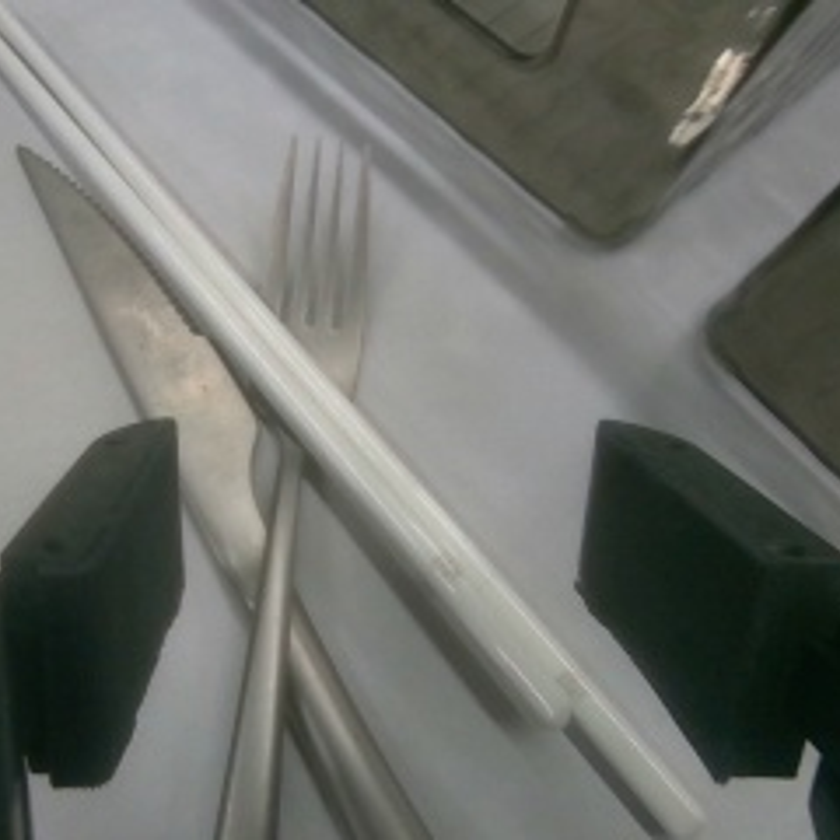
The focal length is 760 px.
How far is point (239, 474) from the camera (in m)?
0.157
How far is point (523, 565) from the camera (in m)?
0.155
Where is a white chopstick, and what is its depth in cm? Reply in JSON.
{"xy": [533, 670], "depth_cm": 13.7}
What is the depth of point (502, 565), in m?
0.155
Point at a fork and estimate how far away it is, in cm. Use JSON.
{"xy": [316, 274], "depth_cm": 17.7}
